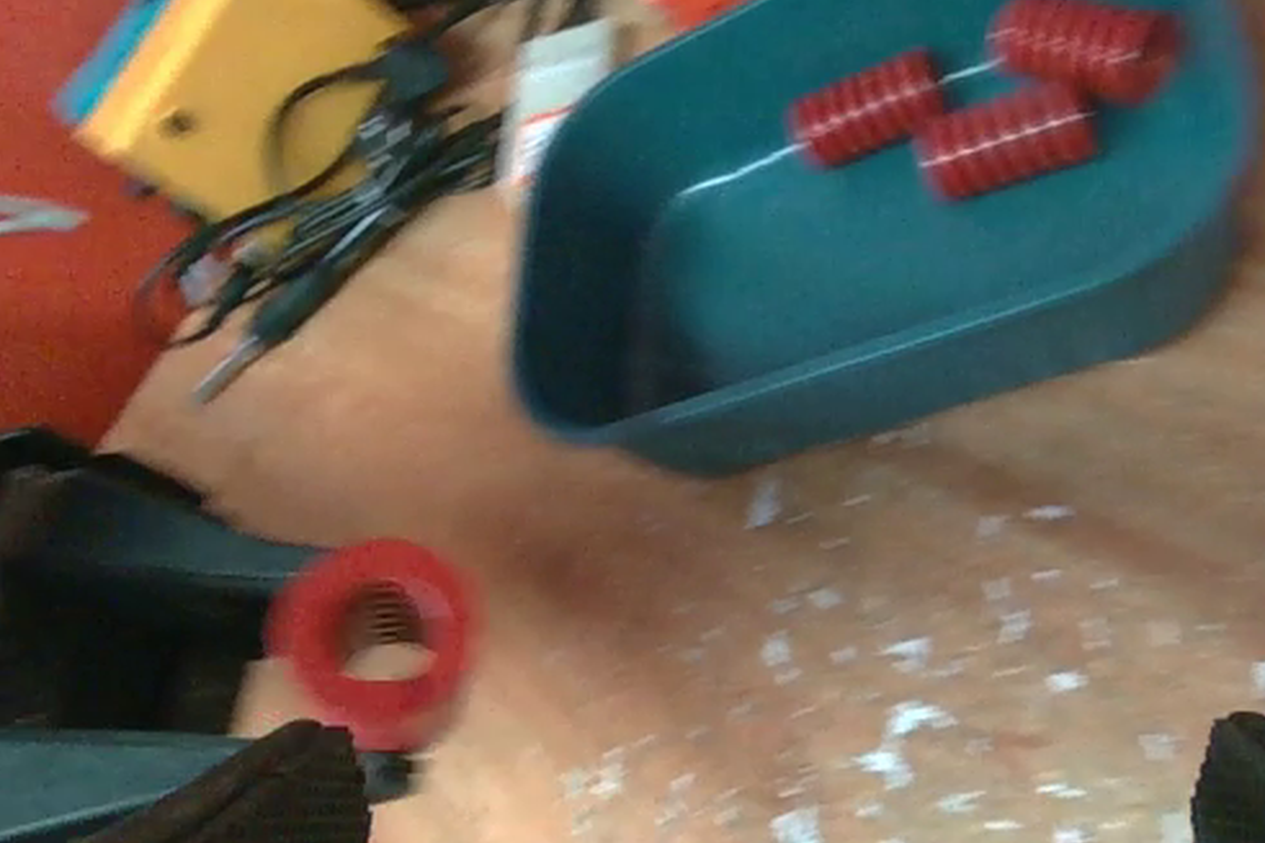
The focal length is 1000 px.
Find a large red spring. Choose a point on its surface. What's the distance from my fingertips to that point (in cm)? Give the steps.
Where the fingertips would meet: pixel (779, 763), depth: about 9.6 cm
Large red spring: pixel (1114, 50), depth: about 31.5 cm
Forward = object depth - fingertip depth = 31.5 - 9.6 = 21.9 cm
Right of the fingertips: about 10.8 cm
Down from the fingertips: about -14.9 cm
Total distance = sqrt(forward^2 + right^2 + down^2) = sqrt(21.9^2 + 10.8^2 + (-14.9)^2) = 28.6 cm
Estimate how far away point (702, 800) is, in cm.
31.6
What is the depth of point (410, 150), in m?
0.538
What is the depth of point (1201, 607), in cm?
26.4
